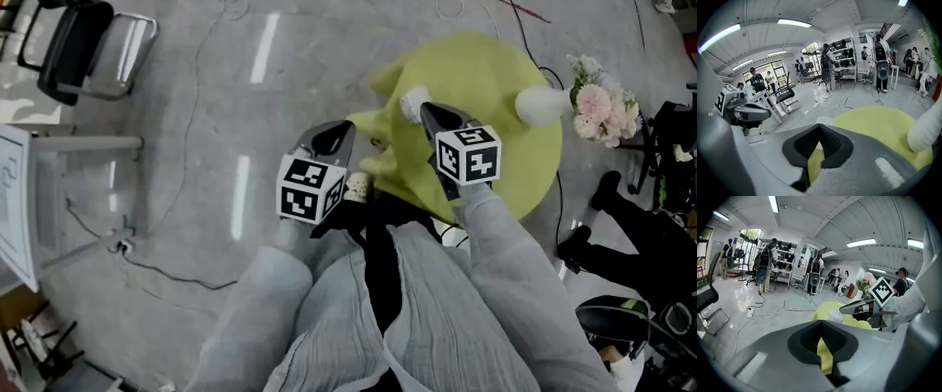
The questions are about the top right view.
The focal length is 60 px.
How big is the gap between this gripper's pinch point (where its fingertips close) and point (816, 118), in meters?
1.052

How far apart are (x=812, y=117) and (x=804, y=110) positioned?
12.23 inches

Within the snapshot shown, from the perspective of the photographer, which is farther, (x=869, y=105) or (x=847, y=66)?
(x=847, y=66)

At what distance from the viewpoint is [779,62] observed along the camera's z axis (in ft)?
12.835

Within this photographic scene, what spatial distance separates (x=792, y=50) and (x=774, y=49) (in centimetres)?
164.0

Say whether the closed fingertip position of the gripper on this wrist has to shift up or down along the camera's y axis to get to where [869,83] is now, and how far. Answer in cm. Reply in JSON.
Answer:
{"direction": "up", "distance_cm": 57.8}

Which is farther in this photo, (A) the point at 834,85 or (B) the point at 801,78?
(B) the point at 801,78

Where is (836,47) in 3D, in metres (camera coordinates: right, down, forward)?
(0.753, -2.102, 2.044)

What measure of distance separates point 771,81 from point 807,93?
266.3 cm

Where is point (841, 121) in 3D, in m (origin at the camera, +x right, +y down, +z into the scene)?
(0.085, 0.098, 0.208)

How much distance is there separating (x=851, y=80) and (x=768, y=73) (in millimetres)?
4810

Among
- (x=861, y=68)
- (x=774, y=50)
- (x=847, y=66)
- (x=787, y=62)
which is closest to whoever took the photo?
(x=861, y=68)

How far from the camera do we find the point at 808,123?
1.018 meters

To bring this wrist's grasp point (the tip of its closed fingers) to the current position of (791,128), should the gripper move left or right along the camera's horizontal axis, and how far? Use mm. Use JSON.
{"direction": "left", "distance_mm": 529}

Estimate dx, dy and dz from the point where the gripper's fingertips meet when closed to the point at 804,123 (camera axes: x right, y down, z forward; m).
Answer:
(-0.267, 0.470, 0.910)

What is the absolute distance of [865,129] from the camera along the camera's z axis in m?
0.147

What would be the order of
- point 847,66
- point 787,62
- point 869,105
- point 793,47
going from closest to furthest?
point 869,105
point 847,66
point 793,47
point 787,62

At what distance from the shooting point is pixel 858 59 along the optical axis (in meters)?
2.004

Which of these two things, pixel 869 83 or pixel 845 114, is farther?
pixel 869 83

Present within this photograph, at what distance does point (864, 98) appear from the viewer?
122.7 centimetres

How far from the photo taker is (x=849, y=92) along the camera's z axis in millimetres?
1630

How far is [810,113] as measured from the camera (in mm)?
1222

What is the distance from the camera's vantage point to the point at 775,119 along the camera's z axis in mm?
1268

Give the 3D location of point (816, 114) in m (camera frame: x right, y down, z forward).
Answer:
(-0.070, 0.390, 1.163)

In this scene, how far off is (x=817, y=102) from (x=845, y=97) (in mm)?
781

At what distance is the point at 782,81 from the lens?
3.406 m

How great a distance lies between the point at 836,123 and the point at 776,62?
232.32 inches
